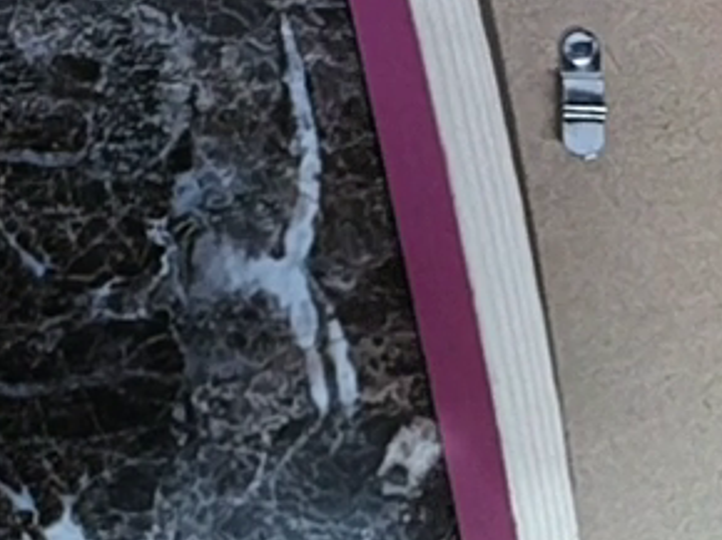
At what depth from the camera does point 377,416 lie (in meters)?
0.155

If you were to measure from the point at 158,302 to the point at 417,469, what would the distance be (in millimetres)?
59

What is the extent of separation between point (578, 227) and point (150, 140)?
0.090 meters

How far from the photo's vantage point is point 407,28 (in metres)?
0.158

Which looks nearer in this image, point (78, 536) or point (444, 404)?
point (78, 536)

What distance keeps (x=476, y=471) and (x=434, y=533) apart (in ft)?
0.049

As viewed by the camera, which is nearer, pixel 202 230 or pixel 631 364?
pixel 202 230

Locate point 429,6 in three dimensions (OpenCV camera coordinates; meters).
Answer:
(0.013, -0.051, 0.159)

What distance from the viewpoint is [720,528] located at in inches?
7.55

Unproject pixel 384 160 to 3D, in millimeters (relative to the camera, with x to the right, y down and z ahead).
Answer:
(4, -20, 157)

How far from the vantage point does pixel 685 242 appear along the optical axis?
0.606ft

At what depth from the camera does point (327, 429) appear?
0.150 metres

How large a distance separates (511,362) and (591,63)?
66mm

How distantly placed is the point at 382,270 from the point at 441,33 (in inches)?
1.86

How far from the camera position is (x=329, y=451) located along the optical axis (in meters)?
0.150

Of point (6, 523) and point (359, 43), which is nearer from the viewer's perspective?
point (6, 523)

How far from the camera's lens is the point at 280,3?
0.485 feet

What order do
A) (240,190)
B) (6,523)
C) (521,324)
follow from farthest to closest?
(521,324), (240,190), (6,523)

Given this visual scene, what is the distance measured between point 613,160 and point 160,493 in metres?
0.115

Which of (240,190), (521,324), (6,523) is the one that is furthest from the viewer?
(521,324)

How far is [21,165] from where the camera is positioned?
126 mm

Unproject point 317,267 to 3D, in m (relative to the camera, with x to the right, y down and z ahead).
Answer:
(-0.008, 0.000, 0.150)

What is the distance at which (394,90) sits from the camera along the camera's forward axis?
157mm
